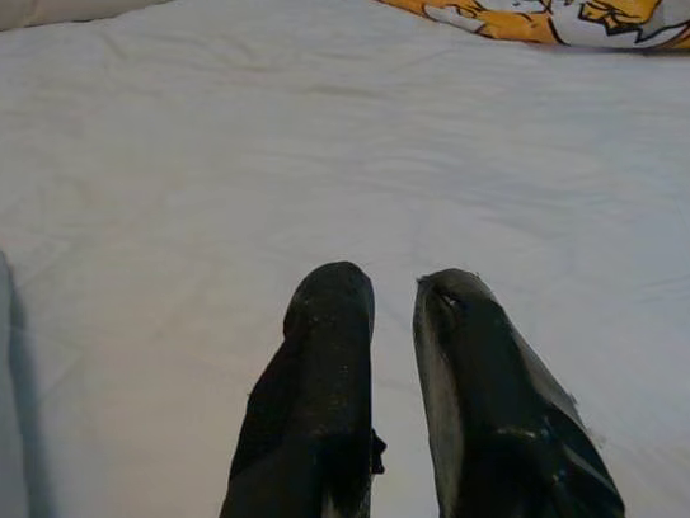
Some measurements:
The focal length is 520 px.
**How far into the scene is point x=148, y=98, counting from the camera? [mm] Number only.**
651

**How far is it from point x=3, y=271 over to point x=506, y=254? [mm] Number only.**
371

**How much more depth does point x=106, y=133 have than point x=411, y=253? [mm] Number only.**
176

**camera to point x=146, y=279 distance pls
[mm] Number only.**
387

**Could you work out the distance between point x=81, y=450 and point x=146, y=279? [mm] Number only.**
137

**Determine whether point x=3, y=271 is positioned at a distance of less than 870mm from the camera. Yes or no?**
Yes.

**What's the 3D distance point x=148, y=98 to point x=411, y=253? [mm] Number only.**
436

